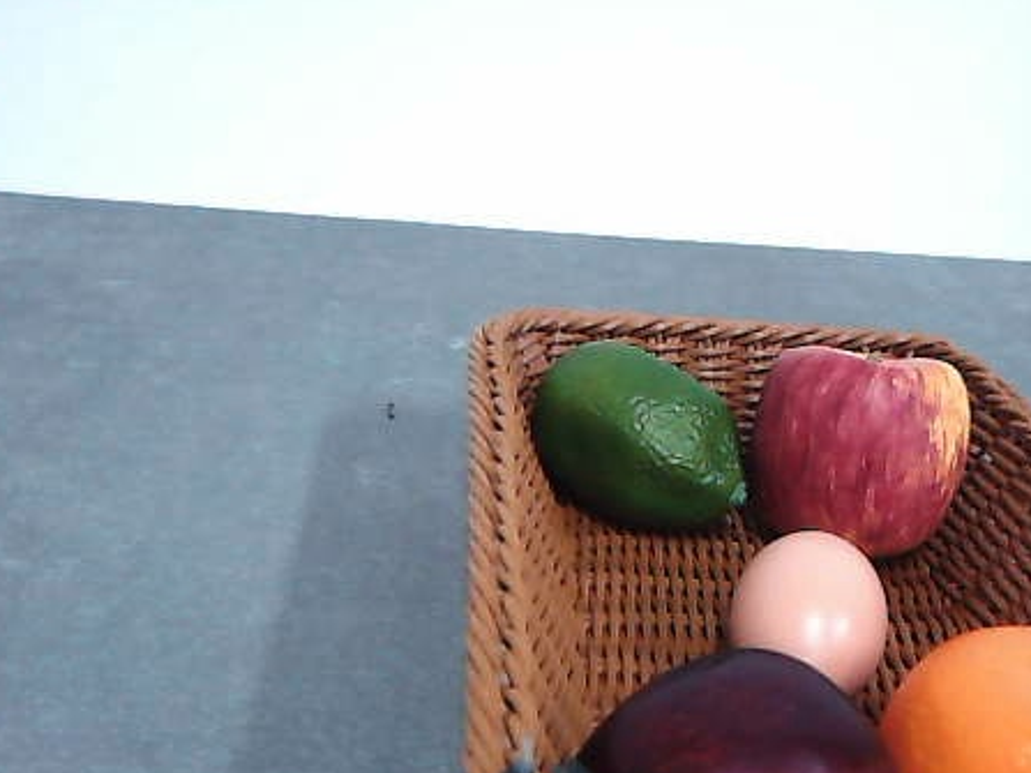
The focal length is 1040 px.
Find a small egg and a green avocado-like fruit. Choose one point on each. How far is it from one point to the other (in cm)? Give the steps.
Small egg: at (806, 608), depth ~ 28.4 cm
Green avocado-like fruit: at (640, 434), depth ~ 34.9 cm
Gap across the image ~ 6.7 cm
Depth gap = 34.9 - 28.4 = 6.5 cm
Straight-line distance = sqrt(gap across the image**2 + depth gap**2) = sqrt(6.7**2 + 6.5**2) = 9.3 cm
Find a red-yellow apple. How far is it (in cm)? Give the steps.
Location: (859, 448)
Edges: (756, 429), (961, 470)
Apparent span = sqrt((961 - 756)**2 + (470 - 429)**2) = 209 px
Physical span ~ 6.7 cm
Distance from the camera = focal length * physical span / apparent span = 1040 * 6.7 / 209 = 33.3 cm
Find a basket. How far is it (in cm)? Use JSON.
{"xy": [524, 591], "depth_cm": 25.8}
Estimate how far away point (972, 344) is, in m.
0.601
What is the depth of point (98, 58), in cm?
63.6
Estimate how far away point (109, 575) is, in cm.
34.8
